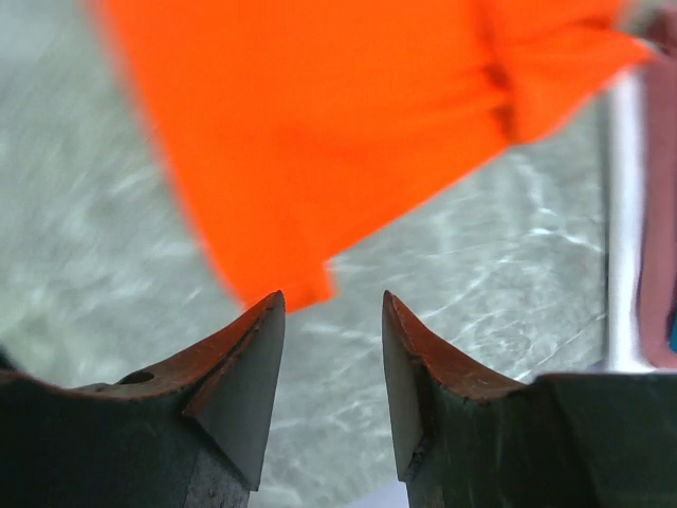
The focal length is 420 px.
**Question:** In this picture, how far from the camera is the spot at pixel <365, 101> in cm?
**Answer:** Around 20.4 cm

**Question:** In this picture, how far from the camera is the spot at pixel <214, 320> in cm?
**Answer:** Around 22.9 cm

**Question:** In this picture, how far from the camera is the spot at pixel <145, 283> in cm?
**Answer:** Around 20.8 cm

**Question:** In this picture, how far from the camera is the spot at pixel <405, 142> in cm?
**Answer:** Around 22.0 cm

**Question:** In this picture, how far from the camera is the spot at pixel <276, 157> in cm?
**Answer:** Around 20.2 cm

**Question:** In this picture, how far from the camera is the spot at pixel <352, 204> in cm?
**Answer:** Around 22.7 cm

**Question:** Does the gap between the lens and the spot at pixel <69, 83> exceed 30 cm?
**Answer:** No

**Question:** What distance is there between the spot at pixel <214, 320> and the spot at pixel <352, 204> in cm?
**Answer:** Around 9.9 cm

